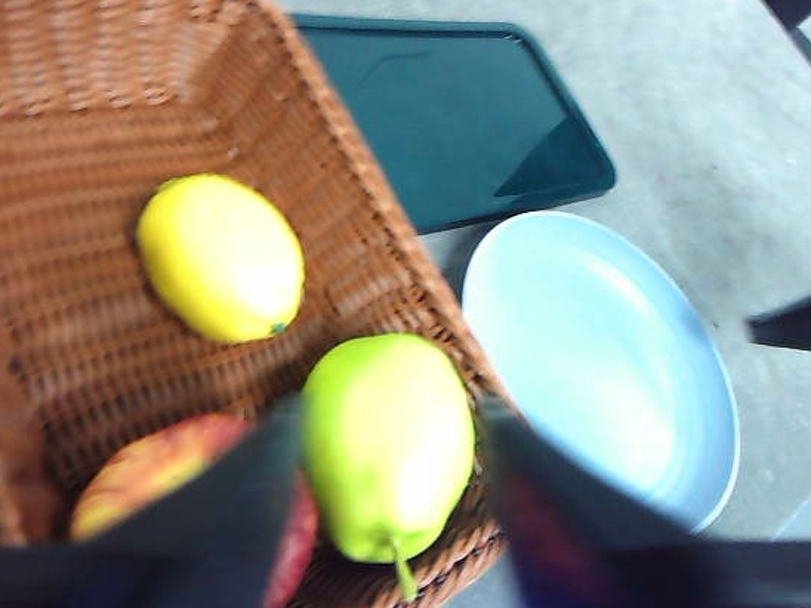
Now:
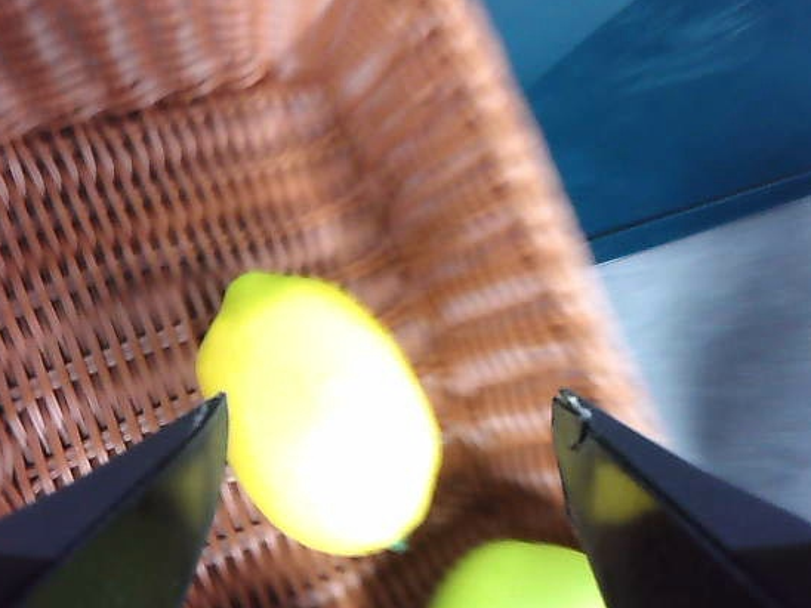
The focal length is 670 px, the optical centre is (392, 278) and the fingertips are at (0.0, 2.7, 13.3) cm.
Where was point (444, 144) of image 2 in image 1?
[296, 124]
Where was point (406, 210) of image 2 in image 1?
[274, 173]
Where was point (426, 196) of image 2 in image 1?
[287, 160]
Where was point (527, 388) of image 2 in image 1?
[363, 264]
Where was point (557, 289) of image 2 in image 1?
[374, 191]
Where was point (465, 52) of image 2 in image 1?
[305, 65]
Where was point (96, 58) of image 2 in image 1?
[58, 65]
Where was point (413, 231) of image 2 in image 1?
[280, 186]
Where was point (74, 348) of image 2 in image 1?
[42, 243]
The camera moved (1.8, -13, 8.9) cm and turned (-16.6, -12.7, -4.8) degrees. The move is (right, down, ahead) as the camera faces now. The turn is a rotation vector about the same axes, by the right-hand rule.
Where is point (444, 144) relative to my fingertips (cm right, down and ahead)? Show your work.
In image 1: (296, 124)
Lens distortion: small
Without the rotation = (296, 124) rotated by (16.6, 12.7, 4.8) degrees = (467, -103)
Disparity in y = -103 - 144 = -247 px
Pixels from centre = -103 - 278 = -381 px
Depth = (focal length * move down - pixels from centre * move ahead) / disparity = (670 * (-13) - (-381) * 8.9) / (-247) = (-8710 - (-3390.9)) / (-247) = -5319.1 / (-247) = 21.5 cm
Right of the camera = (x - centre x) * depth / focal length = (444 - 392) * 21.5 / 670 = 1.7 cm
Down from the camera = (y - centre y) * depth / focal length = (144 - 278) * 21.5 / 670 = -4.3 cm
Offset = (right, down, depth) - fingertips = (1.7, -4.3, 21.5) - (0.0, 2.7, 13.3) = (1.7, -7.0, 8.2) cm
Between the fingers? no
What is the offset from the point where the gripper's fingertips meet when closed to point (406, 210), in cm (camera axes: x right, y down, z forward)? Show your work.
In image 1: (274, 173)
Lens distortion: small
Without the rotation = (274, 173) rotated by (16.6, 12.7, 4.8) degrees = (439, -43)
Disparity in y = -43 - 210 = -253 px
Pixels from centre = -43 - 278 = -321 px
Depth = (focal length * move down - pixels from centre * move ahead) / disparity = (670 * (-13) - (-321) * 8.9) / (-253) = (-8710 - (-2856.9)) / (-253) = -5853.1 / (-253) = 23.1 cm
Right of the camera = (x - centre x) * depth / focal length = (406 - 392) * 23.1 / 670 = 0.5 cm
Down from the camera = (y - centre y) * depth / focal length = (210 - 278) * 23.1 / 670 = -2.3 cm
Offset = (right, down, depth) - fingertips = (0.5, -2.3, 23.1) - (0.0, 2.7, 13.3) = (0.5, -5.0, 9.8) cm
Between the fingers? no
